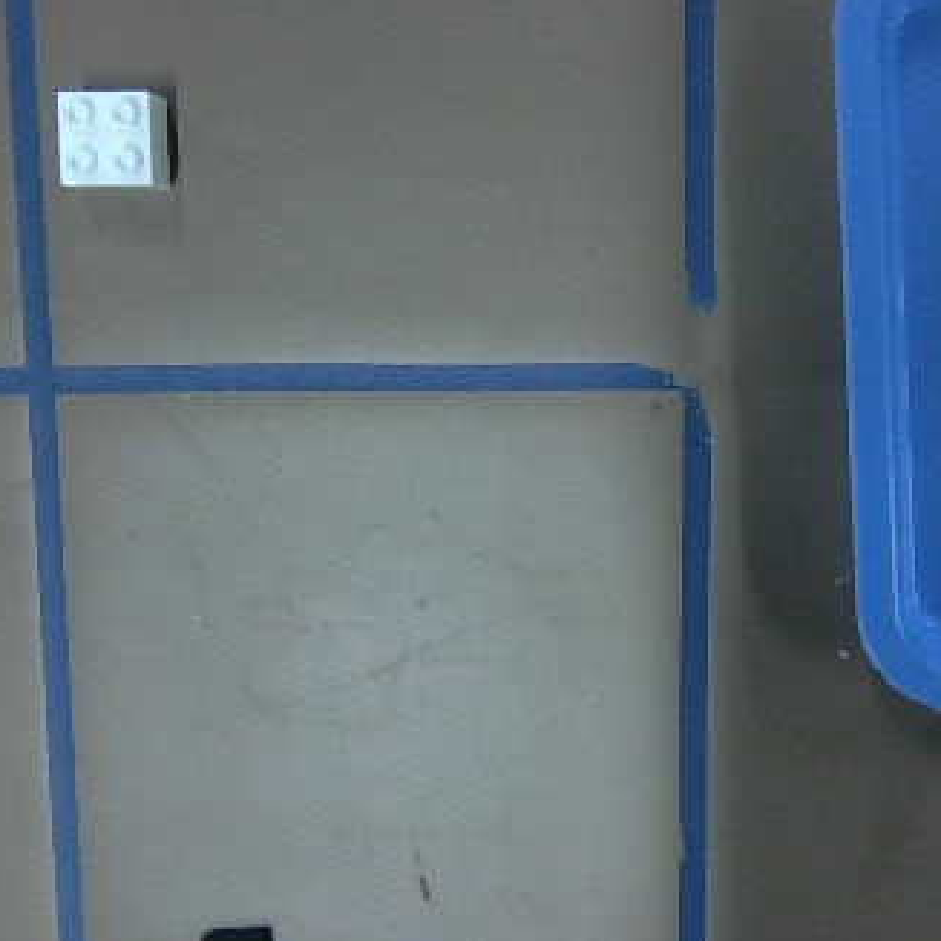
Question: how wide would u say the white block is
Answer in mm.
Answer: about 37 millimetres

